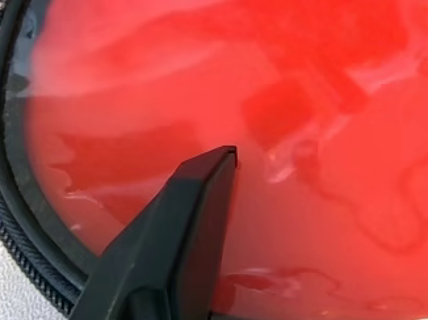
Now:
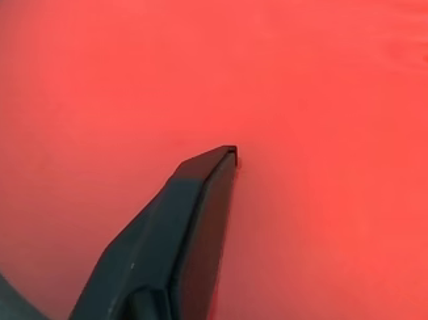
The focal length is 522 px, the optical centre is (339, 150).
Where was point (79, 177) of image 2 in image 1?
[129, 132]
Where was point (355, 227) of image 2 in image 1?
[394, 175]
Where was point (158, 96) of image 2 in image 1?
[201, 60]
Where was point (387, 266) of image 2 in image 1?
out of view
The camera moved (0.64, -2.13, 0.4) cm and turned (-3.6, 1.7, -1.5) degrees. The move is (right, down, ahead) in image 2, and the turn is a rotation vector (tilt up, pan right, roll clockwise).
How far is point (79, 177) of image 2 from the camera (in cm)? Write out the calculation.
In image 1: (129, 132)
Lens distortion: small
Without the rotation = (129, 132) rotated by (3.6, -1.7, 1.5) degrees = (111, 93)
Disparity in y = 93 − 177 = -84 px
Pixels from centre = 93 − 150 = -57 px
Depth = (focal length × move down − pixels from centre × move ahead) ÷ disparity = (522 × (-2.13) − (-57) × 0.4) ÷ (-84) = (-1111.86 − (-22.8)) ÷ (-84) = -1089.06 ÷ (-84) = 13.0 cm
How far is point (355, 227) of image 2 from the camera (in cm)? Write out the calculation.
In image 1: (394, 175)
Lens distortion: small
Without the rotation = (394, 175) rotated by (3.6, -1.7, 1.5) degrees = (378, 143)
Disparity in y = 143 − 227 = -84 px
Pixels from centre = 143 − 150 = -7 px
Depth = (focal length × move down − pixels from centre × move ahead) ÷ disparity = (522 × (-2.13) − (-7) × 0.4) ÷ (-84) = (-1111.86 − (-2.8)) ÷ (-84) = -1109.06 ÷ (-84) = 13.2 cm
